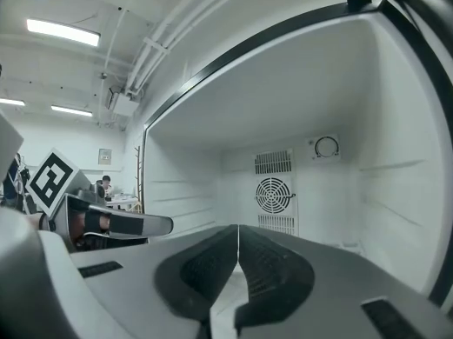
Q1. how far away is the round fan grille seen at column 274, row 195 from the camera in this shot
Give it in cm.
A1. 27.7 cm

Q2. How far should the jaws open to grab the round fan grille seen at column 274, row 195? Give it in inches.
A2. 3.1 in

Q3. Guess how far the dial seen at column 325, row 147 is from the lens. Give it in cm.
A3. 23.0 cm

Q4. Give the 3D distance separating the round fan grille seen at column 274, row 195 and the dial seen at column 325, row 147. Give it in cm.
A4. 14.5 cm

